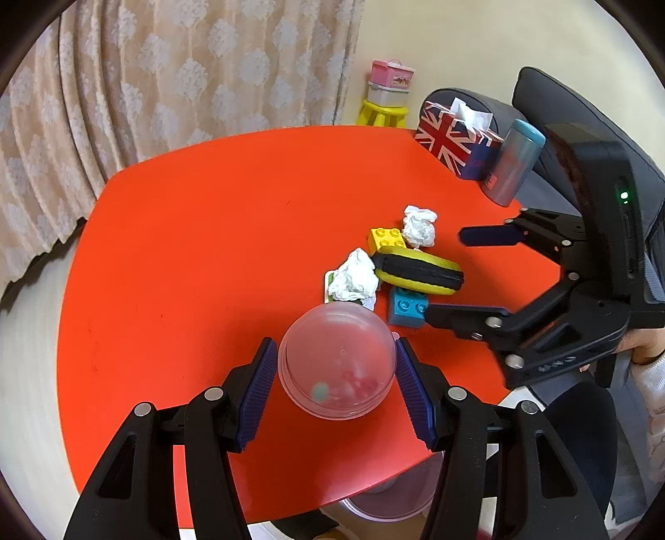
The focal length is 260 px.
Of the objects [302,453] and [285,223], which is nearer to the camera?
[302,453]

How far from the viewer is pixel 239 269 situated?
225 mm

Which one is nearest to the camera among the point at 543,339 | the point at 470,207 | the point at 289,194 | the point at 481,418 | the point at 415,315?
the point at 481,418

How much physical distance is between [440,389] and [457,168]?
1.442 feet

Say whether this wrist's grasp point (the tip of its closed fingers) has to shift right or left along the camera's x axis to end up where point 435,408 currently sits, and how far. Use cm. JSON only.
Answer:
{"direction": "right", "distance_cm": 3.2}

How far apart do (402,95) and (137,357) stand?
1656mm

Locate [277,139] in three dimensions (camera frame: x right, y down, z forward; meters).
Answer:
(-0.102, -0.250, 0.392)

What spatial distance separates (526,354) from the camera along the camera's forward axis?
0.306ft

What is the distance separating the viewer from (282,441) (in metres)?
0.147

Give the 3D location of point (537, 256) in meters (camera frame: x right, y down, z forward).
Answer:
(0.322, -0.040, 0.312)

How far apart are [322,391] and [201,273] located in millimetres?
173

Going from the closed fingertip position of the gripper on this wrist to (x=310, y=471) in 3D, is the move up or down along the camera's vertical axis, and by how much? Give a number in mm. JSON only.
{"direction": "down", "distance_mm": 94}

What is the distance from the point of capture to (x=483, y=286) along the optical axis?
0.254m

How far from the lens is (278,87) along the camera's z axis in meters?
0.903

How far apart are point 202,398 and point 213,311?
141 mm

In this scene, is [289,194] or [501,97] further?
[501,97]

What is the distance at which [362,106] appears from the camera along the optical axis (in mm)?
1302

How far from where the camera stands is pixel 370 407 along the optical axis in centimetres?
11.6

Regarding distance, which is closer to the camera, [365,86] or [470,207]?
[470,207]

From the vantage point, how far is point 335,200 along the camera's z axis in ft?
0.991

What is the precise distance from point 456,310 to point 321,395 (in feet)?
0.284

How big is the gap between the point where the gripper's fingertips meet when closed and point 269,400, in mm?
76

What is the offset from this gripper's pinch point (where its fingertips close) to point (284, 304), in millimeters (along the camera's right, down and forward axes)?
(-43, -16, 81)

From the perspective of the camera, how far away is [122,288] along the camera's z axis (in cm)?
19.1

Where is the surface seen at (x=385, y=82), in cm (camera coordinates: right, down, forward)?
(27.2, -108.9, 106.2)

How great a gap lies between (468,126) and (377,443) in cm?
47.6

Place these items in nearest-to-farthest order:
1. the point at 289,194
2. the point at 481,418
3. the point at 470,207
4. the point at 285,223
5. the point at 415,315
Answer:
the point at 481,418
the point at 415,315
the point at 285,223
the point at 289,194
the point at 470,207
